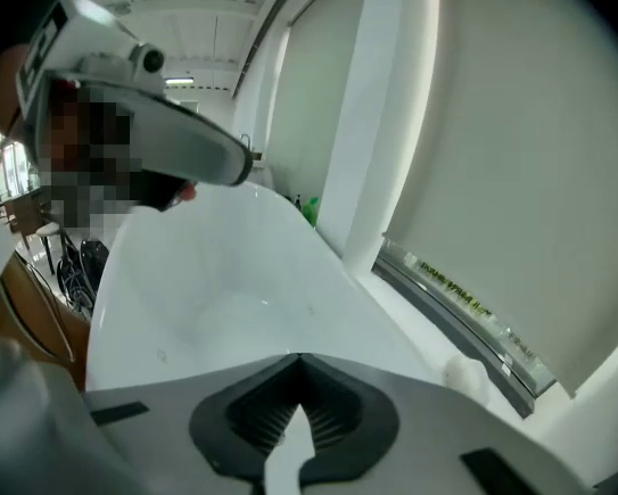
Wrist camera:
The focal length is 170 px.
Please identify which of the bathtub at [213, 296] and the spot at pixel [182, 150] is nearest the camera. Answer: The spot at pixel [182, 150] is the nearer one.
